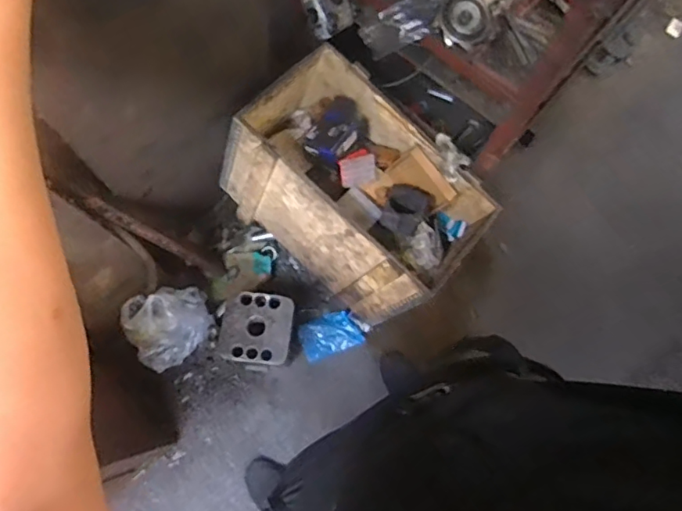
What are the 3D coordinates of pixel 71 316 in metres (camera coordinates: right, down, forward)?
(-0.119, 0.027, 0.240)

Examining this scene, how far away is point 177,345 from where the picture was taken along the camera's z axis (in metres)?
1.351

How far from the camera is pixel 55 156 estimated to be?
33.32 inches

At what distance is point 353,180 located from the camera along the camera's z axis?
1199mm

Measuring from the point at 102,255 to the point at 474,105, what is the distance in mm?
850

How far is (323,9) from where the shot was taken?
1202mm

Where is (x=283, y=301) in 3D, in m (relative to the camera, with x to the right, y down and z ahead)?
(-0.135, 0.107, 1.271)

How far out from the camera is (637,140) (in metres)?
1.584

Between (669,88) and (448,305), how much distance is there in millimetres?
877

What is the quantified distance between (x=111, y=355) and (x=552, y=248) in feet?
3.869

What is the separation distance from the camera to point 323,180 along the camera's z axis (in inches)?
47.34

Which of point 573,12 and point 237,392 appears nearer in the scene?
point 573,12

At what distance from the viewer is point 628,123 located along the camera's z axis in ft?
5.207

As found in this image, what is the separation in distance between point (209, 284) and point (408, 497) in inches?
44.03

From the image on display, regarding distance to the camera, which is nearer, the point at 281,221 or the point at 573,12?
the point at 573,12

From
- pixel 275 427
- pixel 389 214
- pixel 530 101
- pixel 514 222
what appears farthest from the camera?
pixel 514 222

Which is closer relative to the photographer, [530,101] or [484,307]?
[530,101]

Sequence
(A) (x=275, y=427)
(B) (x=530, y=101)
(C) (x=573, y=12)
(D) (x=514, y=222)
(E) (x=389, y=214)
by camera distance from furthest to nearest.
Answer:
(D) (x=514, y=222) → (A) (x=275, y=427) → (E) (x=389, y=214) → (B) (x=530, y=101) → (C) (x=573, y=12)

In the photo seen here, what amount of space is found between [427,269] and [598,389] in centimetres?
74.7

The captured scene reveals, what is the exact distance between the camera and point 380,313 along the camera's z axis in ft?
4.148

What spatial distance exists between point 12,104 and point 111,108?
677 mm

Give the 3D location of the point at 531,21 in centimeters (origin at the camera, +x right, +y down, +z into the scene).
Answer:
(33.4, -41.1, 94.9)

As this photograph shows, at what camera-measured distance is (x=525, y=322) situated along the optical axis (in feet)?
4.821
